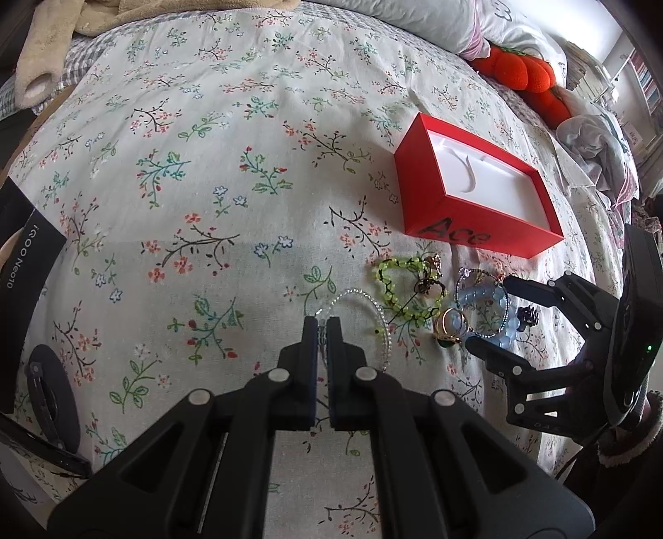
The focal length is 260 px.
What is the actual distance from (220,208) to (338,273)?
89 mm

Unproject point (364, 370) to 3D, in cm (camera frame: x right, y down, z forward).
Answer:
(1.5, 3.6, 7.9)

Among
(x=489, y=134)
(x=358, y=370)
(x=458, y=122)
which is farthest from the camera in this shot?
(x=489, y=134)

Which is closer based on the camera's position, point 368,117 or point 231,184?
point 231,184

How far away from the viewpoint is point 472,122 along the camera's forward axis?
33.8cm

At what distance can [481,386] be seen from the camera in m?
0.158

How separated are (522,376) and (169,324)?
217mm

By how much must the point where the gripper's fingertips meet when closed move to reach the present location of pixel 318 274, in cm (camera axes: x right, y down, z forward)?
(-0.1, -2.7, 2.9)

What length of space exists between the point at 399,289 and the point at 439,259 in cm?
4.9

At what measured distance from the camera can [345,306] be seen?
159 mm

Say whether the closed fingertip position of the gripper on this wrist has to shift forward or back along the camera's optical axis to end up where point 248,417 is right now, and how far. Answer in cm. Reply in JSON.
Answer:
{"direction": "back", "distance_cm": 7.3}

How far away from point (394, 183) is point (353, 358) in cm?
16.7

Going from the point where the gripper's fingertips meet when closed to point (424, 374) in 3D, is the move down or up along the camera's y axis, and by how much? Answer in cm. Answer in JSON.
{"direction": "down", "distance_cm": 4.2}

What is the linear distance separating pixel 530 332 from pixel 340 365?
0.759ft

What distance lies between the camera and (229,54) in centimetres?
26.3

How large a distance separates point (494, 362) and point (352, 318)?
0.106 metres

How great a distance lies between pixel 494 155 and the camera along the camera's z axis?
0.661 ft

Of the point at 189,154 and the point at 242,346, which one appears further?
the point at 189,154

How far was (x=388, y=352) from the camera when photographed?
153 millimetres

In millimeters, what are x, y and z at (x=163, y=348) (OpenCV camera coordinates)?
(-87, 48, 116)

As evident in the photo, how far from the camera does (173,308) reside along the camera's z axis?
0.126m

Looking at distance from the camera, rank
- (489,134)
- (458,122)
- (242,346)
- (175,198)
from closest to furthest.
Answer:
(242,346) < (175,198) < (458,122) < (489,134)

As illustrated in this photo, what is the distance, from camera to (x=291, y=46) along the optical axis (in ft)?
0.897

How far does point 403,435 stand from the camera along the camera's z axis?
0.050 m

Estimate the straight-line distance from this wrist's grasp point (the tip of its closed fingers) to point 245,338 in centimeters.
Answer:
4.2

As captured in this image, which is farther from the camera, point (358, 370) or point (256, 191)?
point (256, 191)

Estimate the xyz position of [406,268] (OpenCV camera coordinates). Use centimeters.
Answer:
(6.4, 0.5, 18.0)
